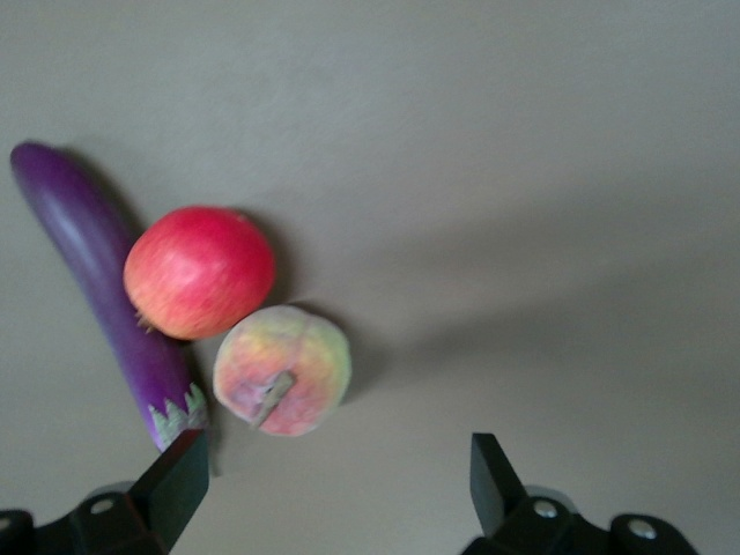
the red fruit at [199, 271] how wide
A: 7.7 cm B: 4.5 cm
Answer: A
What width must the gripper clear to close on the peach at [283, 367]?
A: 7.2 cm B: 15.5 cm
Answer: A
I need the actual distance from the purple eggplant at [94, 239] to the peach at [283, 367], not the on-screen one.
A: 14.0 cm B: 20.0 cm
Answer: A
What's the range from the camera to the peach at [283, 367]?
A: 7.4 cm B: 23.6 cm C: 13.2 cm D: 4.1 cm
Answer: B
